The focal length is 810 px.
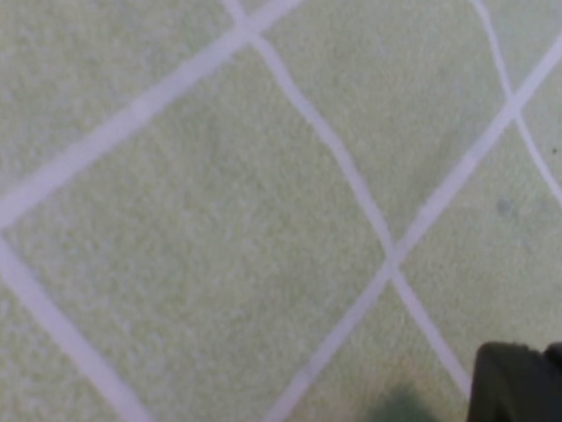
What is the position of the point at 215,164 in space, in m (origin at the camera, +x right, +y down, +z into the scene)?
(-0.008, -0.006, 0.098)

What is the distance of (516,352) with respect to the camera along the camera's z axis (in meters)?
0.111

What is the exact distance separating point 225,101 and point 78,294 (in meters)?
0.032

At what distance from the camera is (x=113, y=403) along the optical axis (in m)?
0.083

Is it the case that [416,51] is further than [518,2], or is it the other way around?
[518,2]

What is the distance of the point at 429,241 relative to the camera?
12.4 cm

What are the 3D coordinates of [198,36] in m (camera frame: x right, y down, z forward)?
(-0.010, -0.022, 0.101)

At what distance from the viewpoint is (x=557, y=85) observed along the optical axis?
157 mm

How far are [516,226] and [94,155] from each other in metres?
0.080

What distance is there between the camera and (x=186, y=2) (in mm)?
101

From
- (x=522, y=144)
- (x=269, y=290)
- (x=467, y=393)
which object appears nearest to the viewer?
(x=269, y=290)

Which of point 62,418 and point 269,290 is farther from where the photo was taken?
point 269,290

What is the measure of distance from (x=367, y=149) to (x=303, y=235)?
0.063 feet

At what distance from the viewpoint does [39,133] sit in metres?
0.084

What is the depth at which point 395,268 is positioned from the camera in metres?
0.117

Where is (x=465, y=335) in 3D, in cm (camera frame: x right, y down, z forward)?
(2.8, 1.9, 12.6)

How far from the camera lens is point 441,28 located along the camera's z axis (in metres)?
0.134

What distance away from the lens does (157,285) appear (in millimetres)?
89

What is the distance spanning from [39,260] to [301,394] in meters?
0.038

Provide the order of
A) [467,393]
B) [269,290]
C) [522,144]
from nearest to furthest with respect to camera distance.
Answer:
[269,290] < [467,393] < [522,144]

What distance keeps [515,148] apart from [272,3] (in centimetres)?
5.6

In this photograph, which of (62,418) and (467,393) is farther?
(467,393)
